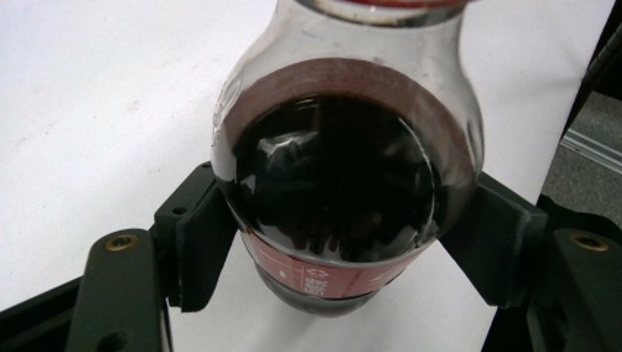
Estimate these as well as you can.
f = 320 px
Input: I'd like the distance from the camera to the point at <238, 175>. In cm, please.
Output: Depth: 7 centimeters.
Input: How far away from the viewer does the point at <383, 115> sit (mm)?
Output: Its depth is about 67 millimeters.
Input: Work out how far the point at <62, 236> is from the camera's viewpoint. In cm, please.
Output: Somewhere near 19 centimeters.
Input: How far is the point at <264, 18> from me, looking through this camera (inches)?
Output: Depth: 12 inches.
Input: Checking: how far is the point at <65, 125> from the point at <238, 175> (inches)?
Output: About 9 inches apart.
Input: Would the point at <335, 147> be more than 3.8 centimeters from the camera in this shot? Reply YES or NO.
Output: YES
